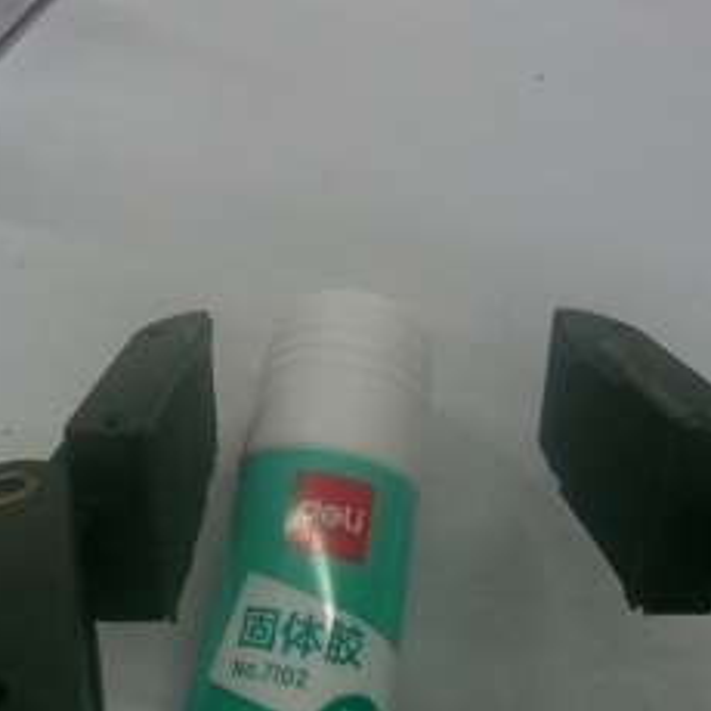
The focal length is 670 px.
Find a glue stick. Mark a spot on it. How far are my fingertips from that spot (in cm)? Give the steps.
Where the fingertips would meet: at (386, 406), depth ≈ 11.2 cm
Glue stick: at (304, 625), depth ≈ 7.4 cm
Ahead = object depth - fingertip depth = 7.4 - 11.2 = -3.8 cm
Right of the fingertips ≈ -1.2 cm
Down from the fingertips ≈ 2.2 cm
Distance = sqrt(ahead^2 + right^2 + down^2) = sqrt((-3.8)^2 + (-1.2)^2 + 2.2^2) = 4.6 cm
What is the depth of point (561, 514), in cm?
11.0
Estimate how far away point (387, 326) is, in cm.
9.7
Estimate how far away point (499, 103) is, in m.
0.161
